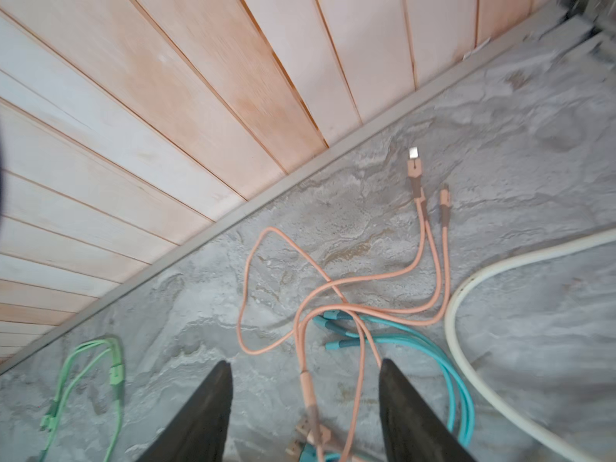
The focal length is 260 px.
Between the point at (584, 195) and the point at (416, 150), what's the distance (meters)? A rough figure will do. Tell me briefly.
Somewhere around 0.13 metres.
How far is it from the point at (81, 365) over to the point at (584, 316) (meters)? A rough figure will do. Tell me briefly.
Just about 0.61 metres.
distance camera the point at (67, 348)
Measure in meters. A rough figure will do. Tell me briefly.
That's 0.45 metres.
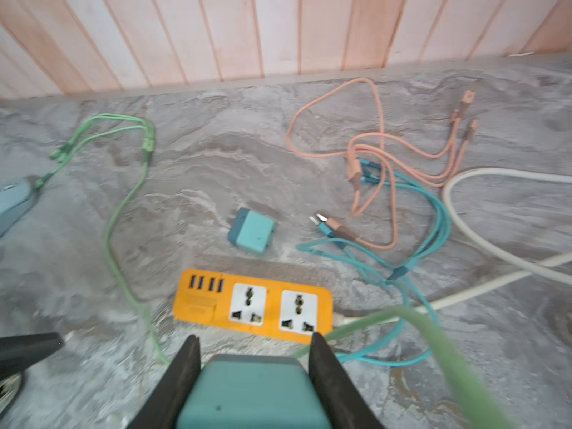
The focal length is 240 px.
Between the point at (344, 255) and the point at (253, 317), what's the distance (meters)? A rough figure will do. Tell me briefly.
Somewhere around 0.12 metres.
How far is it from the point at (189, 233) over to the point at (48, 210) (meters)? A rough figure will do. Tell me briefly.
Just about 0.25 metres.
distance camera the point at (532, 15)
Measure in meters. A rough figure will do. Tell me briefly.
That's 0.35 metres.
